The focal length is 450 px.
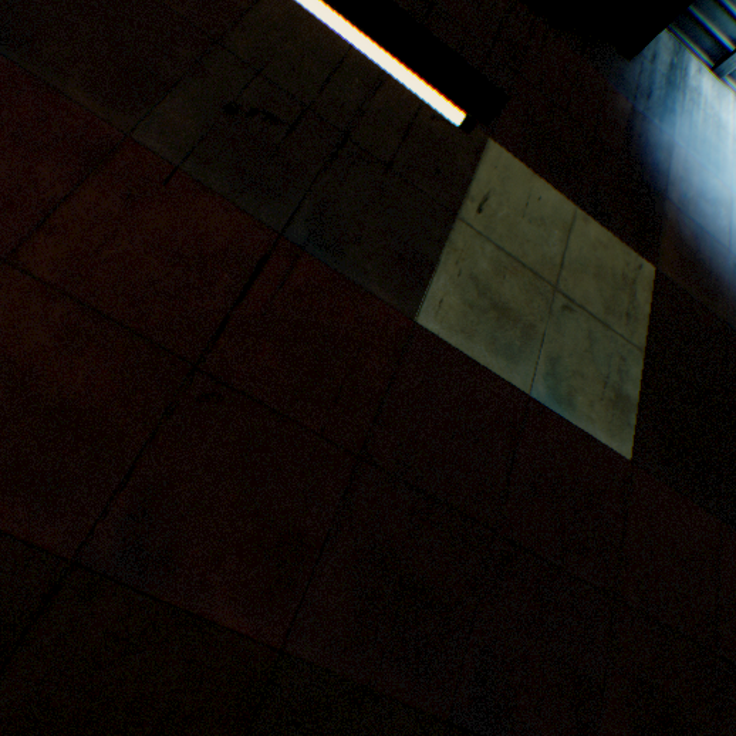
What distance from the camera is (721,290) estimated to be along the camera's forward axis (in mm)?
7242

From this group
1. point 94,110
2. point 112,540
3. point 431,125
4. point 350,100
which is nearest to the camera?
point 112,540

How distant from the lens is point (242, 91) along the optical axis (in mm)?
4443

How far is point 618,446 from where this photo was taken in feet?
17.2

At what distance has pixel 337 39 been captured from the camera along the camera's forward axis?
17.2 feet

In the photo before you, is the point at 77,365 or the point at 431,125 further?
the point at 431,125

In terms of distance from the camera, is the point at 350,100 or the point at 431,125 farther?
the point at 431,125

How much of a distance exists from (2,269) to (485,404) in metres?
4.18

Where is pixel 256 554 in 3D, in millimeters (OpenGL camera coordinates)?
(-820, -1371, -3261)

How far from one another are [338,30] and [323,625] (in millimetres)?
4064

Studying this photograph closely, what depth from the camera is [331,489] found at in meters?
3.66

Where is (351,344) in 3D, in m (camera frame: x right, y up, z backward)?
(-0.16, 0.21, -4.14)

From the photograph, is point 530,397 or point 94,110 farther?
point 530,397

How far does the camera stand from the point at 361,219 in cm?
462

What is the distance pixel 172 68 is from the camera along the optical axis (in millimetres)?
4174

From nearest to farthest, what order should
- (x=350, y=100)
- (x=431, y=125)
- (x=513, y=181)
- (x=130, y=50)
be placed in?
(x=130, y=50) → (x=350, y=100) → (x=431, y=125) → (x=513, y=181)

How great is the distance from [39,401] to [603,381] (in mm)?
5557

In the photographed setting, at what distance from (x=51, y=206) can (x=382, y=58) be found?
104 inches

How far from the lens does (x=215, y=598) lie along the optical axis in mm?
3062

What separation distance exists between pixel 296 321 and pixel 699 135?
8.80 metres

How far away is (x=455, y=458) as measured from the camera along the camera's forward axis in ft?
14.0

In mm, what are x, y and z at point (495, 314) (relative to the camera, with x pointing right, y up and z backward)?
(1369, 571, -5028)

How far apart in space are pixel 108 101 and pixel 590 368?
555 centimetres
